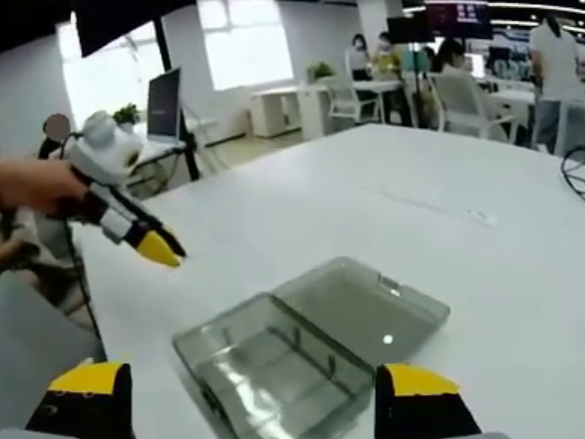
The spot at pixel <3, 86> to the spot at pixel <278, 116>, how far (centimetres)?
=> 446.4
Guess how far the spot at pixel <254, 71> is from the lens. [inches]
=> 202.2
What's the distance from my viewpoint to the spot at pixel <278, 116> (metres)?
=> 4.920
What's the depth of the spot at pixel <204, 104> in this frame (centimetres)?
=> 480.4
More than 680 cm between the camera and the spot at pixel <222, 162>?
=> no
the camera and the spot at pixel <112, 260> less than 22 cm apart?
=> no
